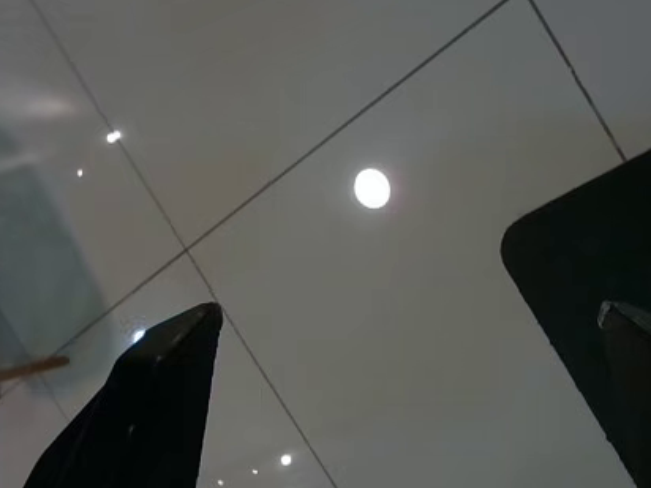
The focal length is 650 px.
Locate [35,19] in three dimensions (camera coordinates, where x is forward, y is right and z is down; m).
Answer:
(1.029, -0.440, -0.342)

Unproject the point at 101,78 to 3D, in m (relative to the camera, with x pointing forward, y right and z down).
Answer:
(0.984, -0.328, -0.244)

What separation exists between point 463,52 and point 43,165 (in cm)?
74.6

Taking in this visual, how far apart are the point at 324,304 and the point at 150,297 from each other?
311 millimetres

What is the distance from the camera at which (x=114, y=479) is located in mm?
73

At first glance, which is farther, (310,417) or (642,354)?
(310,417)

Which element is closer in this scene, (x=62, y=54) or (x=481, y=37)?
(x=481, y=37)

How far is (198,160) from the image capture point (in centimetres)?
93.2

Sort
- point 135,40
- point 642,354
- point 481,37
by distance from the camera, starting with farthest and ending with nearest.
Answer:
1. point 135,40
2. point 481,37
3. point 642,354

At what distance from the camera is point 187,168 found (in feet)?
3.099

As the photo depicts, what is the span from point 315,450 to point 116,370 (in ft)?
3.105

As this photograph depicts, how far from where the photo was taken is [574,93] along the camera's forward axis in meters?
0.631

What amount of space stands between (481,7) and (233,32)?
13.57 inches

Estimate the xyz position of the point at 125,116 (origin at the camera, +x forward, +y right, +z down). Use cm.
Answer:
(97.9, -29.2, -18.8)

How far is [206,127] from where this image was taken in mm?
912

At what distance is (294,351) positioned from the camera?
943mm

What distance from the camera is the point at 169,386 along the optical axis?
89 mm

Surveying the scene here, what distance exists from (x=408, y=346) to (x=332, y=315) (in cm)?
12.0

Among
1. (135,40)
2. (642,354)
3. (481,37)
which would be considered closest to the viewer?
(642,354)

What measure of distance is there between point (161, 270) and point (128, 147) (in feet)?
0.629

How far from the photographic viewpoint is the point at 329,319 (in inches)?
35.64

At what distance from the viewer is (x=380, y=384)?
0.890m
